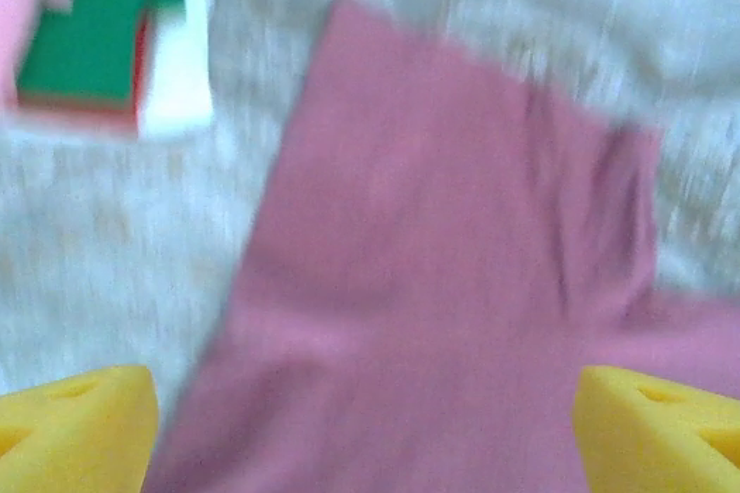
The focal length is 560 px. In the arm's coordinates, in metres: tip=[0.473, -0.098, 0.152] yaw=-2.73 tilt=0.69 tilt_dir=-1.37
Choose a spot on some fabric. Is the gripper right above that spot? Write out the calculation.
Fabric: at (451, 248)
Where the gripper would land: (306, 351)
Offset right in the image ~ 0.063 m
Offset up in the image ~ 0.044 m
Image right, in the arm's axes = (cos(yaw), sin(yaw)) = (cos(-2.73), sin(-2.73)) = (-0.916, -0.400)
Image up, in the arm's axes = (-sin(yaw), cos(yaw)) = (0.400, -0.916)
Move = offset right * image right + offset up * image up = 0.063 * (-0.916, -0.400) + 0.044 * (0.400, -0.916) = (-0.040, -0.066) m
Goal = tip + move = (0.473, -0.098) + (-0.040, -0.066) = (0.433, -0.164) m
Length of the move = sqrt((-0.040)**2 + (-0.066)**2) = 0.077 m
Lined up (within 0.02 m)? 0.077 >= 0.02, so no
